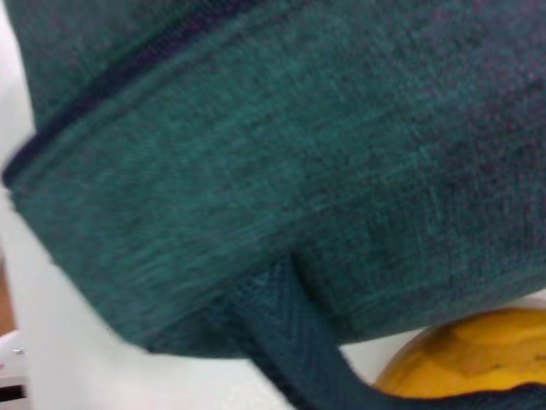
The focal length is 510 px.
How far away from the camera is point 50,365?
0.952 feet

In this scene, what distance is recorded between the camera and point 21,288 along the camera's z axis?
304mm

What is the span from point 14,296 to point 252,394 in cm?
15.2

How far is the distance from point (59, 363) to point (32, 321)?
0.097 ft

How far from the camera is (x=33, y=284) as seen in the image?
0.993 ft

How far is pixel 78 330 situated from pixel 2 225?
0.271ft

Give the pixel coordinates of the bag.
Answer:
[257, 154]

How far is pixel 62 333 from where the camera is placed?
29.3 cm

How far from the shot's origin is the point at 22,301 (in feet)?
0.989

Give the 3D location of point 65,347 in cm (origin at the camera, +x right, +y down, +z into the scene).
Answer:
(-11.9, 7.8, 29.1)

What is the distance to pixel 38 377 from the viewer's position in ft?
0.951

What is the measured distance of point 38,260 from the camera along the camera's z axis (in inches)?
12.04

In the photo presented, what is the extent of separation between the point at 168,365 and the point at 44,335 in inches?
2.98

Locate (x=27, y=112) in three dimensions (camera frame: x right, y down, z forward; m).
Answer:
(-0.159, -0.060, 0.331)

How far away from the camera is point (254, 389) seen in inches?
10.56
